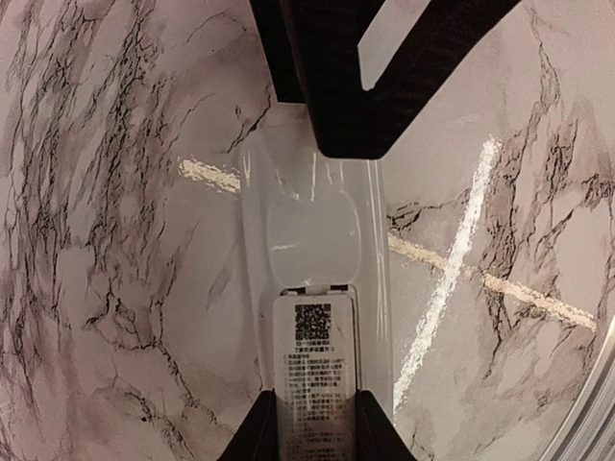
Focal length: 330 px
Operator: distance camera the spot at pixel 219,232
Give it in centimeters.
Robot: The distance between the lens and the spot at pixel 219,232 is 12.5 cm.
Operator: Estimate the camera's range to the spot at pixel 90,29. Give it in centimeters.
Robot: The camera sees the spot at pixel 90,29 at a depth of 12.6 cm.
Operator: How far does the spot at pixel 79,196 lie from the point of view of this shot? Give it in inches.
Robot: Measured from the camera, the spot at pixel 79,196 is 5.1 in away.
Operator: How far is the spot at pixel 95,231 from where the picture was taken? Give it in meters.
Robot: The spot at pixel 95,231 appears at a camera distance of 0.130 m.
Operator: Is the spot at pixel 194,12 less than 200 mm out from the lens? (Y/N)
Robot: Y.
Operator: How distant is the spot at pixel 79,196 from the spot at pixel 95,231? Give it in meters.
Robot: As the crow flies, the spot at pixel 95,231 to the spot at pixel 79,196 is 0.021 m.
